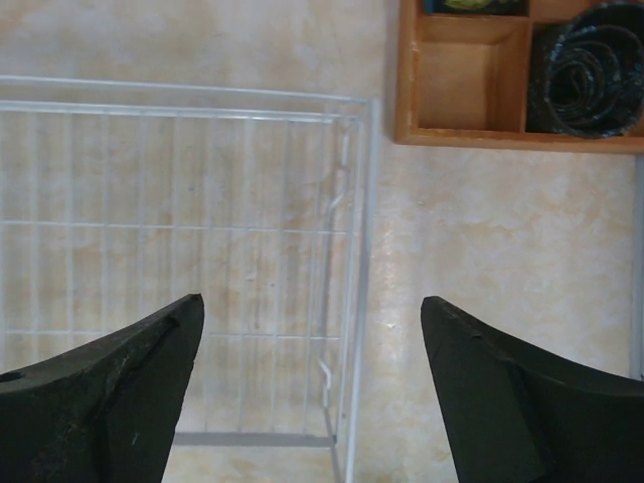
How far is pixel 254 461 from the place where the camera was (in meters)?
0.372

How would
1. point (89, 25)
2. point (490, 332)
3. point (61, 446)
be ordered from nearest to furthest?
point (61, 446), point (490, 332), point (89, 25)

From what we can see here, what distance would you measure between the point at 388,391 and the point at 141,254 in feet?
0.848

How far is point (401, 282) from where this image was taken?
359mm

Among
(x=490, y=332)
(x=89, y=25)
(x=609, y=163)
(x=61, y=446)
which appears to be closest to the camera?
(x=61, y=446)

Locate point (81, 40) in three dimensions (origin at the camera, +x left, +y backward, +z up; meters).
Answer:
(0.199, -0.322, 0.169)

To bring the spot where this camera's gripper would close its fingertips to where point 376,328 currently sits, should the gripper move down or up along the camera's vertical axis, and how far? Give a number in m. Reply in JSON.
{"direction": "down", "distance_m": 0.057}

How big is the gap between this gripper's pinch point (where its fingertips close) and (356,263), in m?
0.207

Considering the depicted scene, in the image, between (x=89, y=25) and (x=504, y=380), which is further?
(x=89, y=25)

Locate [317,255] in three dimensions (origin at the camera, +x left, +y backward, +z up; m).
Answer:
(0.004, -0.352, -0.009)

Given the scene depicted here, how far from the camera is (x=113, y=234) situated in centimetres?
34.1

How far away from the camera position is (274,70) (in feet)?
1.090

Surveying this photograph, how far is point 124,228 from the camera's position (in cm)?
34.1

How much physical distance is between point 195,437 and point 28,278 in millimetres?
207

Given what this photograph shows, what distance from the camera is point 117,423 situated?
0.086 metres

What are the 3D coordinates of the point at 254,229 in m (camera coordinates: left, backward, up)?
(0.060, -0.347, 0.013)

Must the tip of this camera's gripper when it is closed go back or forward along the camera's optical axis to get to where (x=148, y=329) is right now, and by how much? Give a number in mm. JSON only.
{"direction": "back", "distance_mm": 46}

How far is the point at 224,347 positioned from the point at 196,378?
4.0cm

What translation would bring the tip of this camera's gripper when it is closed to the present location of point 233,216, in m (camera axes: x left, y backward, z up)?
(0.073, -0.196, 0.045)

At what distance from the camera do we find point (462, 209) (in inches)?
13.96

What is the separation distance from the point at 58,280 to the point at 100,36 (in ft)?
0.688

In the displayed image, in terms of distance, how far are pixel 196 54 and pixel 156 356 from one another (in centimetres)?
29.8

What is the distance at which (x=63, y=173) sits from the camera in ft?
1.092

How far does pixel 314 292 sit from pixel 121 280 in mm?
171

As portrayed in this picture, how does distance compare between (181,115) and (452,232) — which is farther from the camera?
(452,232)

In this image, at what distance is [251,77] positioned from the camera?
33.2cm

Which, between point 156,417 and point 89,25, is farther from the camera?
point 89,25
